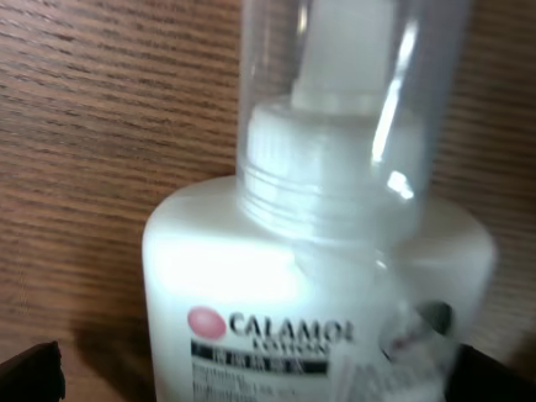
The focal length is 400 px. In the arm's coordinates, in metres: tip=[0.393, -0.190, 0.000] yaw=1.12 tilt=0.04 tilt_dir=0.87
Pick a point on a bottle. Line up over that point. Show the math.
Bottle: at (279, 296)
Where the gripper would land: (252, 364)
Error right in the image ≈ 0.003 m
Error up in the image ≈ 0.033 m
Image right, in the arm's axes = (cos(yaw), sin(yaw)) = (cos(1.12), sin(1.12)) = (0.436, 0.900)
Image up, in the arm's axes = (-sin(yaw), cos(yaw)) = (-0.900, 0.436)
Move = error right × image right + error up × image up = 0.003 × (0.436, 0.900) + 0.033 × (-0.900, 0.436) = (-0.028, 0.017) m
Goal = tip + move = (0.393, -0.190) + (-0.028, 0.017) = (0.365, -0.173) m
Length of the move = √((-0.028)² + 0.017²) = 0.033 m
Already lined up (within 0.02 m)? 0.033 ≥ 0.02, so no
